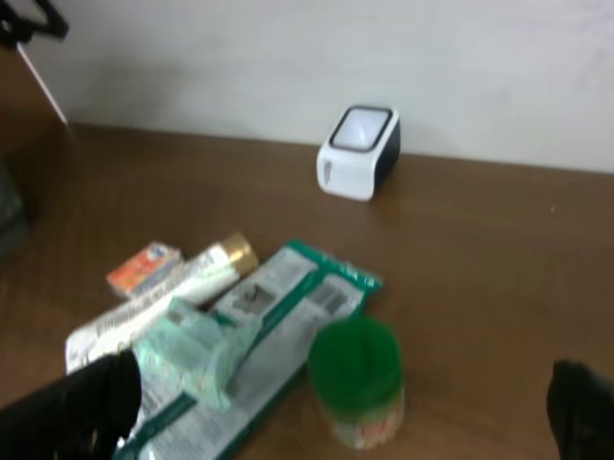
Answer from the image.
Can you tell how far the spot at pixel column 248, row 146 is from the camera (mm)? The spot at pixel column 248, row 146 sits about 763 mm away.
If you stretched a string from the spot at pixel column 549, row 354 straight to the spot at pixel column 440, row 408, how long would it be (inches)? I get 4.3 in.
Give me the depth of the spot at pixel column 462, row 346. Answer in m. Looks like 0.365 m.
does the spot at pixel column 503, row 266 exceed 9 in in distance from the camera yes
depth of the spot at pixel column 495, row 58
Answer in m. About 0.509 m.
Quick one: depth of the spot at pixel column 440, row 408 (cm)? Around 32.7 cm.
